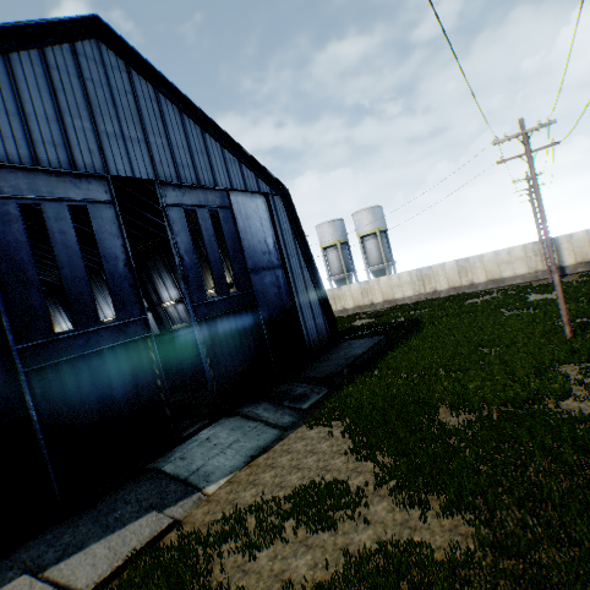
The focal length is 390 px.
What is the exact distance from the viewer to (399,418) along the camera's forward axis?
44.0ft

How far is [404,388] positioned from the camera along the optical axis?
16.2 m

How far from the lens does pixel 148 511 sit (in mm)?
10732

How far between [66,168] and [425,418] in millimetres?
14699

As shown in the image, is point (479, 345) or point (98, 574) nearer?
point (98, 574)

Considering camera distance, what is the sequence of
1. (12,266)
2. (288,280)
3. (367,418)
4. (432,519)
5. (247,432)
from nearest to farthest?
1. (432,519)
2. (12,266)
3. (367,418)
4. (247,432)
5. (288,280)

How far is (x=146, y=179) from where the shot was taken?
53.3 ft

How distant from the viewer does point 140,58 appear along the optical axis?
1706cm

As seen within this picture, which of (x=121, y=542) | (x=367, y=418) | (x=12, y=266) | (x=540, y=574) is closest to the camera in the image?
(x=540, y=574)

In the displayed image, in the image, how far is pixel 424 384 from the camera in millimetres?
16105

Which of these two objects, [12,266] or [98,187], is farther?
[98,187]

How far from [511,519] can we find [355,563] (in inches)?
115

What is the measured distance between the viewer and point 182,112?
19040 mm

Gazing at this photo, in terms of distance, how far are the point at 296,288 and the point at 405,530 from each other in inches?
693

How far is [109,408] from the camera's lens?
12887mm

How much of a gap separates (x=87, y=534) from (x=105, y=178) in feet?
38.4

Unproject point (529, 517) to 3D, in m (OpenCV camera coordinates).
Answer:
(4.50, 4.28, 7.54)

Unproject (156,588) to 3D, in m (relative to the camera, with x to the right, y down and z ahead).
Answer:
(-2.77, 5.83, 7.53)

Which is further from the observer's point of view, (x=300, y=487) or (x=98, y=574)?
(x=300, y=487)

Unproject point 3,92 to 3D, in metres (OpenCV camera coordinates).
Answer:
(-9.18, -6.35, 12.23)

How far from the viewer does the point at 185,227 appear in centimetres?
1746

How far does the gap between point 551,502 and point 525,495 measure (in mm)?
453

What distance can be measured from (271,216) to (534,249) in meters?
28.2
